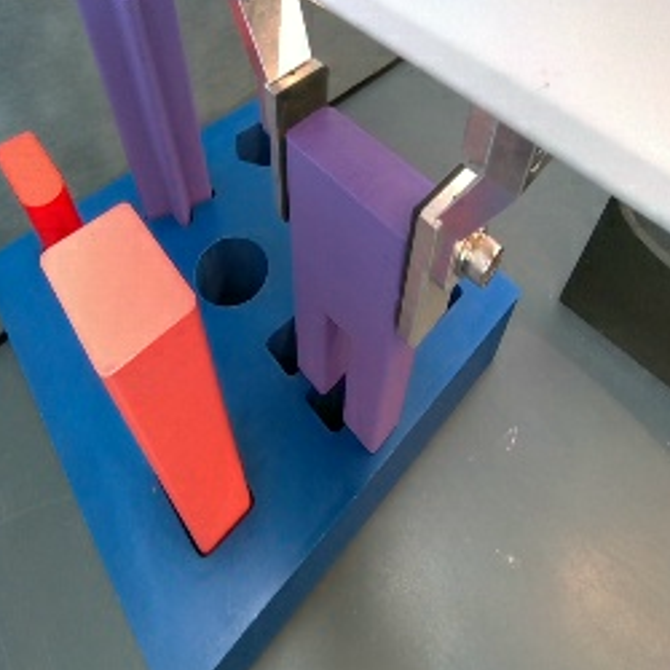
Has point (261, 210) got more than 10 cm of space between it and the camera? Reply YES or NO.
YES

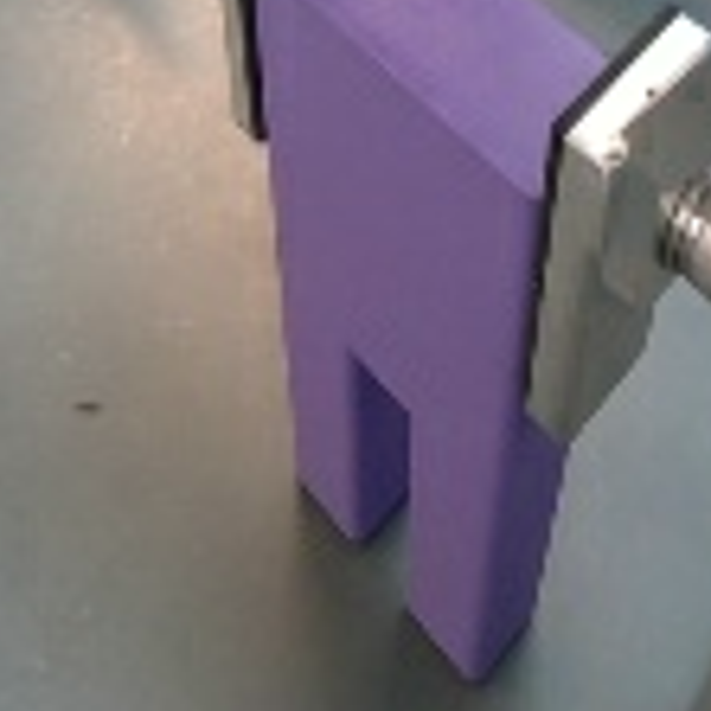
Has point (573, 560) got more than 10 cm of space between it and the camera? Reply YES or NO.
YES

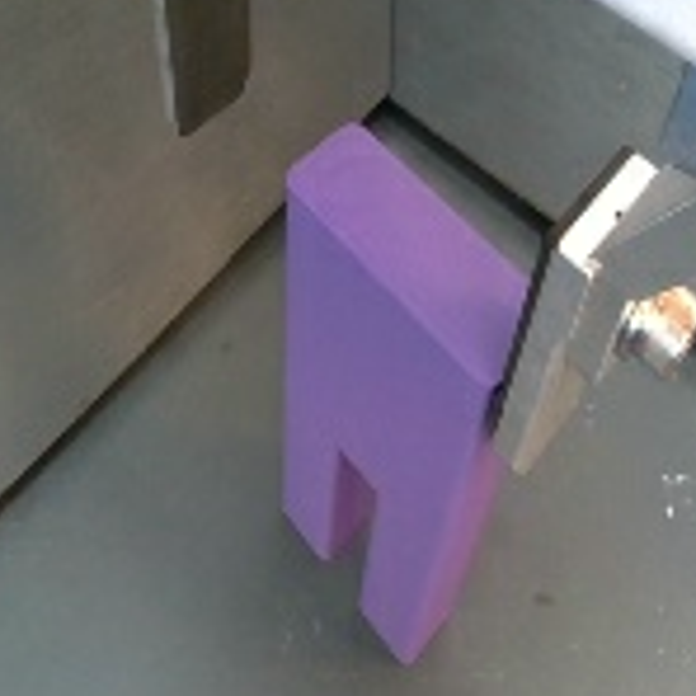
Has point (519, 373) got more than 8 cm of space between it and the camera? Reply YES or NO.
YES

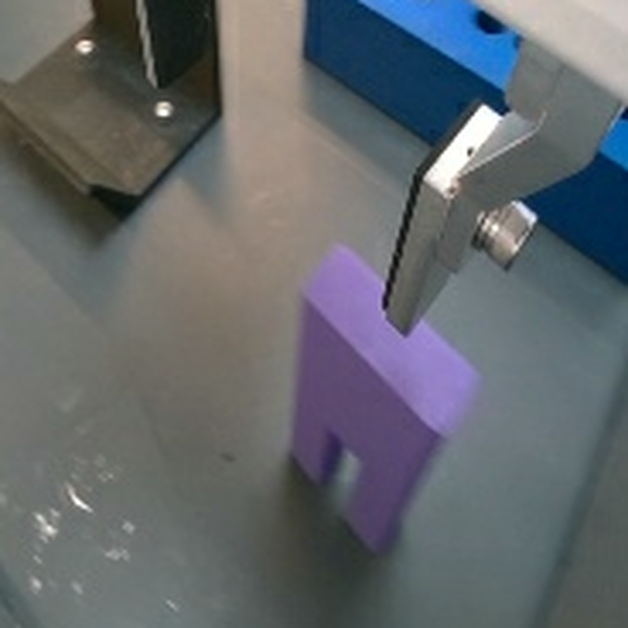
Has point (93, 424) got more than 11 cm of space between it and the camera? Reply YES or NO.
YES

